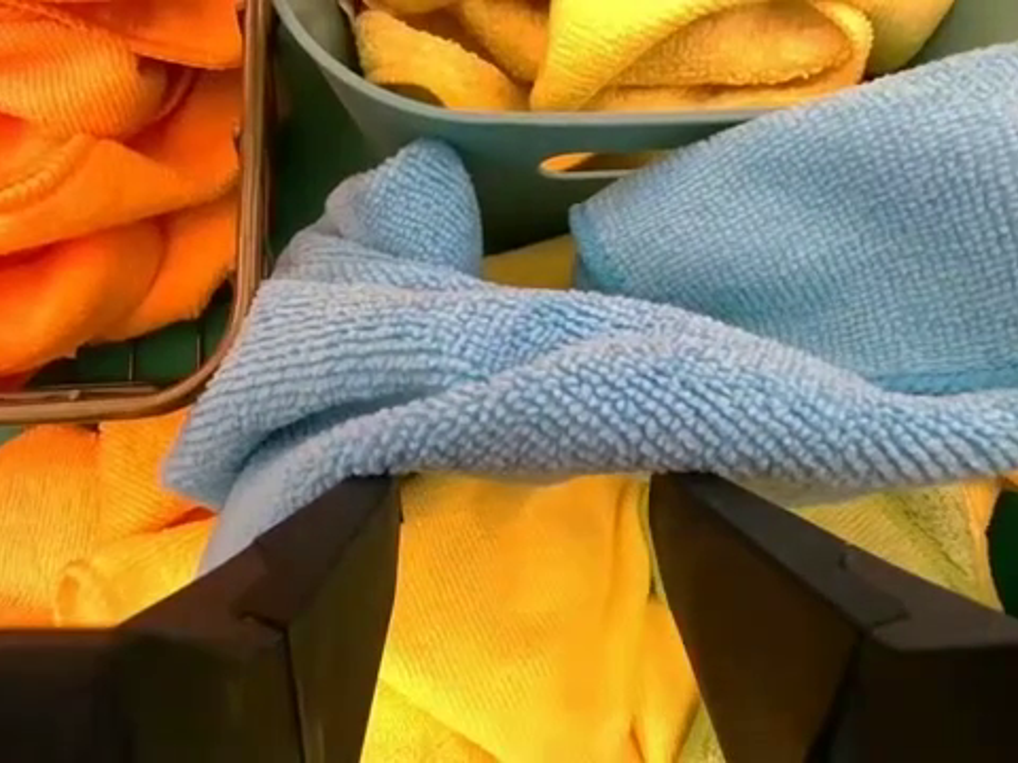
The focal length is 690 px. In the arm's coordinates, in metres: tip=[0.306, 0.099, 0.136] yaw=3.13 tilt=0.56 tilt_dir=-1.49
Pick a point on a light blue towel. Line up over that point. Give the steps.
Light blue towel: at (898, 225)
Spot straight below the gripper: (525, 497)
Error right in the image ≈ 0.061 m
Error up in the image ≈ 0.044 m
Image right, in the arm's axes = (cos(yaw), sin(yaw)) = (cos(3.13), sin(3.13)) = (-1.000, 0.012)
Image up, in the arm's axes = (-sin(yaw), cos(yaw)) = (-0.012, -1.000)
Move = error right * image right + error up * image up = 0.061 * (-1.000, 0.012) + 0.044 * (-0.012, -1.000) = (-0.062, -0.043) m
New position = tip + move = (0.306, 0.099) + (-0.062, -0.043) = (0.244, 0.056) m
Distance to move = sqrt((-0.062)^2 + (-0.043)^2) = 0.075 m
Lined up before the move (within 0.02 m)? 0.075 >= 0.02, so no
